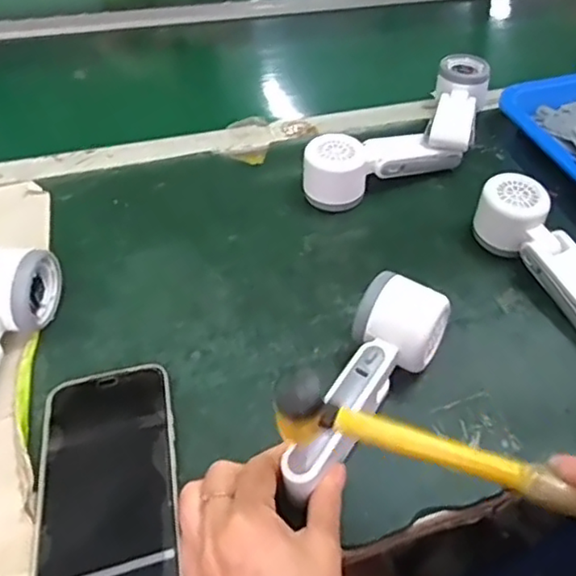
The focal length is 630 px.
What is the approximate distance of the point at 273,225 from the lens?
1.893ft

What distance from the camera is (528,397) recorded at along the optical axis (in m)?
0.446

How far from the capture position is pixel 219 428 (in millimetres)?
447

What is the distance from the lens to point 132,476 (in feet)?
1.379

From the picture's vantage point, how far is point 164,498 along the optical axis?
407 millimetres

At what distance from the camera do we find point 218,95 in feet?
5.374

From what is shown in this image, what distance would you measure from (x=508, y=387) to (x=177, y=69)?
4.408 feet

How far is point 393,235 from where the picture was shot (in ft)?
1.837

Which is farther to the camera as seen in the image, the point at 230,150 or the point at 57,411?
the point at 230,150

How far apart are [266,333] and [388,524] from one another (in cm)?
16.2

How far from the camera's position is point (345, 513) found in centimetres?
40.3

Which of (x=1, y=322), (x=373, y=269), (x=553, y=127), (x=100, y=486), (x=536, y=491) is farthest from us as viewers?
(x=553, y=127)

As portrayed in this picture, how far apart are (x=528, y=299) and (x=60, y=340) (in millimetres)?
362

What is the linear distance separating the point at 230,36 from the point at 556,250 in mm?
1265

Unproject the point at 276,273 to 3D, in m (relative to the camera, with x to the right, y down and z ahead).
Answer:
(-0.008, -0.014, 0.536)

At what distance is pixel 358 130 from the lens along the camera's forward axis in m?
0.694

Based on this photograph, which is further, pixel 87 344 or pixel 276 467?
pixel 87 344

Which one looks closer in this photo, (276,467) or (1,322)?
(276,467)

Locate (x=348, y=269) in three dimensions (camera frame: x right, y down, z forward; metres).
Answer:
(0.052, -0.017, 0.536)

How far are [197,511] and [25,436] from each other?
139mm

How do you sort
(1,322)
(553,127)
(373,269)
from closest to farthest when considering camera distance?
(1,322)
(373,269)
(553,127)

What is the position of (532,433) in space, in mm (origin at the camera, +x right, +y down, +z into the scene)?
(164, 96, 430)

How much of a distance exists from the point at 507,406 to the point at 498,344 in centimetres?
5.1
